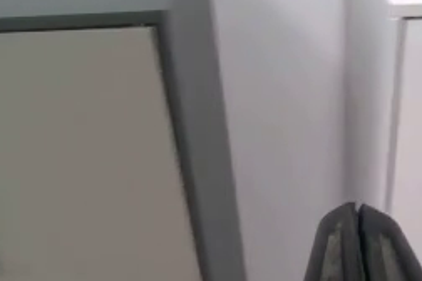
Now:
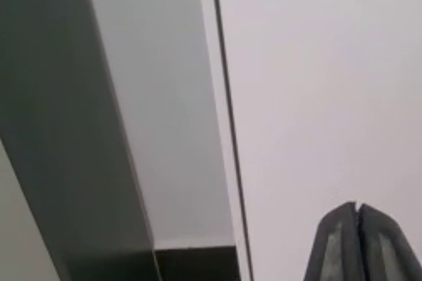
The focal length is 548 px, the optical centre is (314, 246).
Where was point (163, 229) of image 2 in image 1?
out of view
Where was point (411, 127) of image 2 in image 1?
out of view
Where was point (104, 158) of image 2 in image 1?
out of view
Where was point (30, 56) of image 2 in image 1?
[220, 248]
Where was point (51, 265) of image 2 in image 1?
out of view
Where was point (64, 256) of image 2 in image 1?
out of view
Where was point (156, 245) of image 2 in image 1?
out of view
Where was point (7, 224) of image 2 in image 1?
out of view
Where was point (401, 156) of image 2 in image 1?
out of view
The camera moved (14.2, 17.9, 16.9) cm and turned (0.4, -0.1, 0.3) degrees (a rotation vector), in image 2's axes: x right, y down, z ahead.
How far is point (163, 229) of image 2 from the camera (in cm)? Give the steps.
In image 1: out of view, so can't triangulate
Depth ≈ 83.3 cm
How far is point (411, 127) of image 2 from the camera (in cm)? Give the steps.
In image 1: out of view, so can't triangulate
Depth ≈ 45.8 cm
